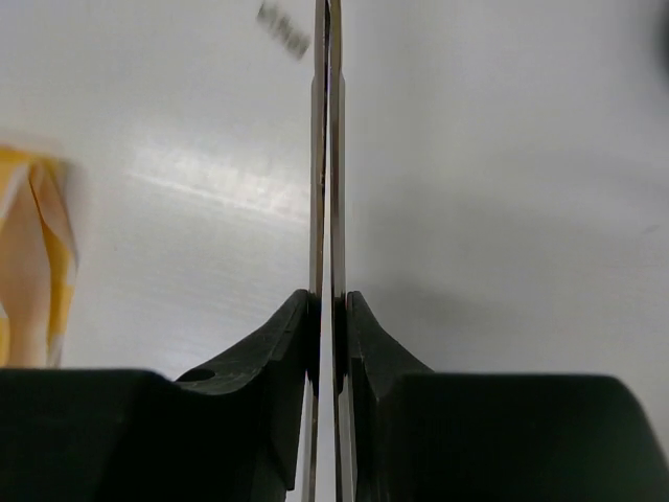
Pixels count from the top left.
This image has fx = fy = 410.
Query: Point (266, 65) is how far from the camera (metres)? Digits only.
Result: 0.204
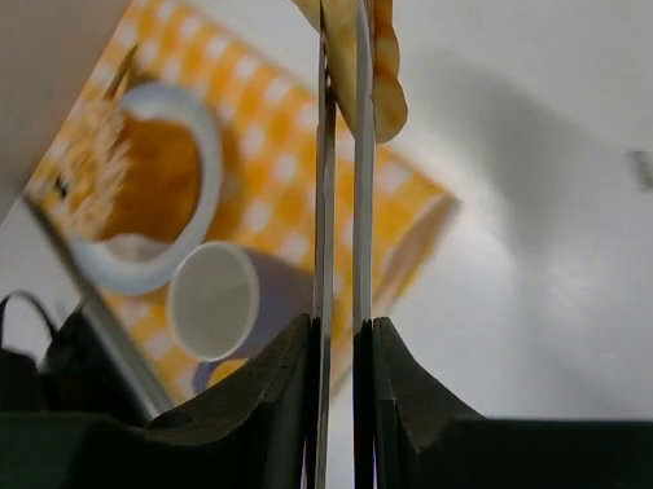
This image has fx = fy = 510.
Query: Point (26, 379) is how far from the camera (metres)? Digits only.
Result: 0.439
